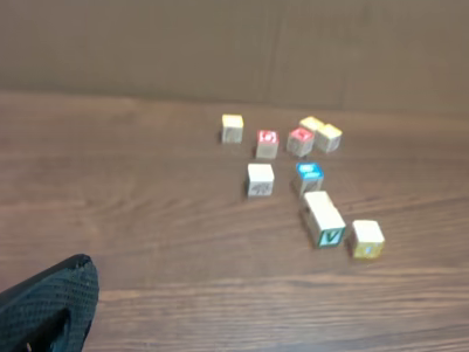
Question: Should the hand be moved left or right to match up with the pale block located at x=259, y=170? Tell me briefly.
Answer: left

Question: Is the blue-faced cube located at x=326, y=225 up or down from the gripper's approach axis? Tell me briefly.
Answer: It's down.

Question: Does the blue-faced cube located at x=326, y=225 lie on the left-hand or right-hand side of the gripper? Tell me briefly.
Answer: I'd say right.

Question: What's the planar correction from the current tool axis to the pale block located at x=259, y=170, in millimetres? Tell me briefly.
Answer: Shift 40 mm left and 170 mm down.

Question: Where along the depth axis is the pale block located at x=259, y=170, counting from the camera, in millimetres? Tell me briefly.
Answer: About 478 mm.

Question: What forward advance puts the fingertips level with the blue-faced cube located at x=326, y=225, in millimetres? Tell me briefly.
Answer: The blue-faced cube located at x=326, y=225: 267 mm.

